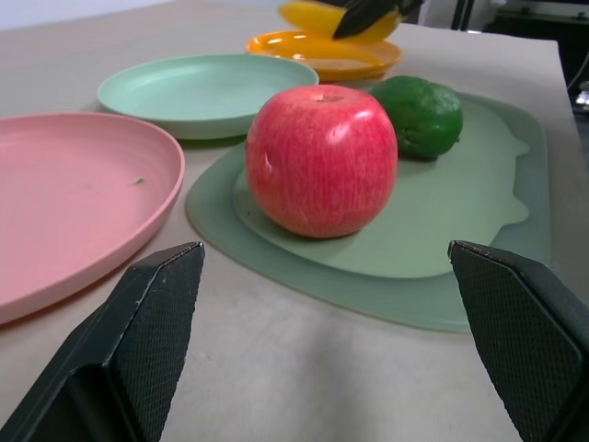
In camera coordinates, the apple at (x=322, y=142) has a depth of 15.4 centimetres.
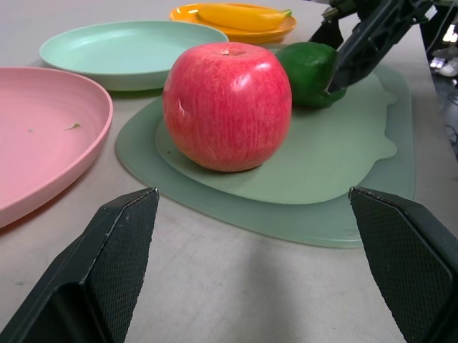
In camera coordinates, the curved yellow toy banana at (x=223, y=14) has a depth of 43.9 centimetres.
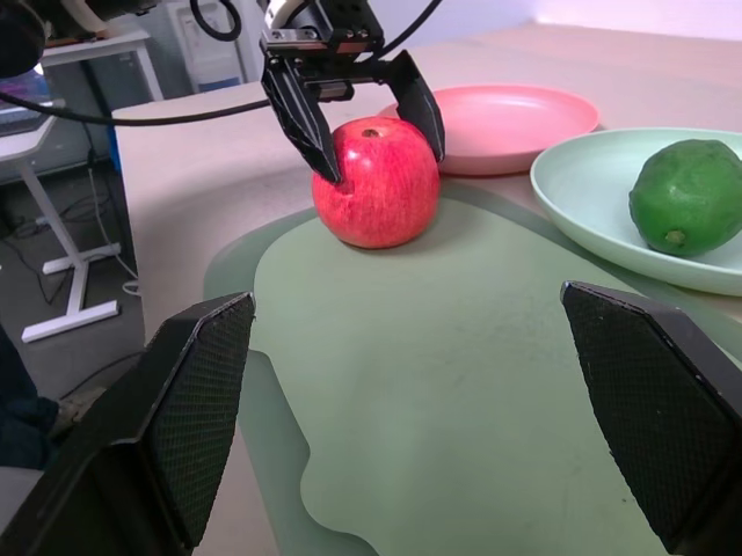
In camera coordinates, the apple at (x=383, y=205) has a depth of 24.7 centimetres.
